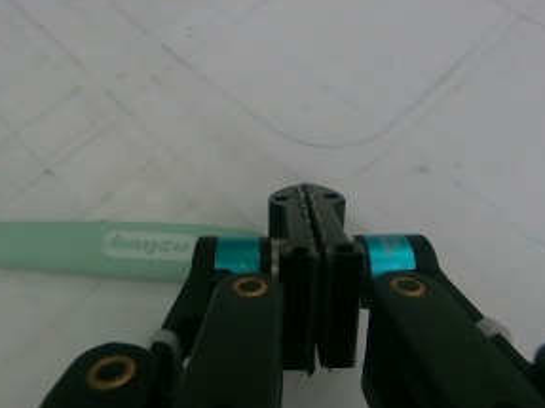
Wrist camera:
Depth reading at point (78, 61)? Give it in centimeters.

13.7 centimetres

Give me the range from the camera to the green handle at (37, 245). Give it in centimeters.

10.5 centimetres

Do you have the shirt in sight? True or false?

false

